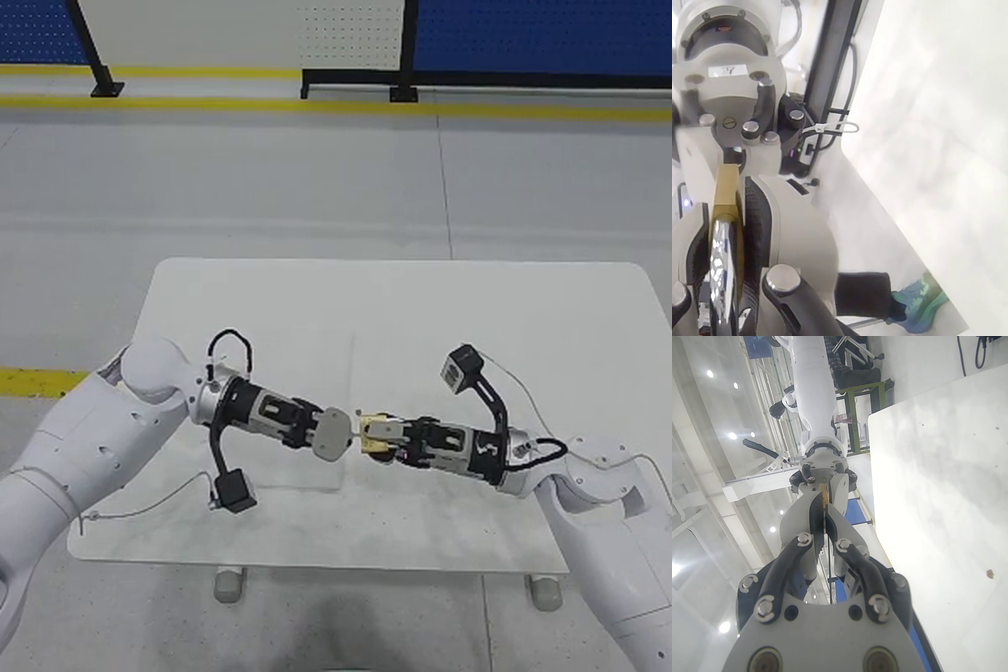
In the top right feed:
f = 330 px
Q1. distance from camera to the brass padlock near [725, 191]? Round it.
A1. About 0.11 m.

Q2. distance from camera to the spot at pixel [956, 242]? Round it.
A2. About 0.31 m.

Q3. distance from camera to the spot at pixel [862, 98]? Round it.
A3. About 0.54 m.

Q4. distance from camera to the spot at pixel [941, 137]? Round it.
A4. About 0.35 m.

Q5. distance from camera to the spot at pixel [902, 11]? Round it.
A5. About 0.46 m.

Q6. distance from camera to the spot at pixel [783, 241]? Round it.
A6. About 0.10 m.

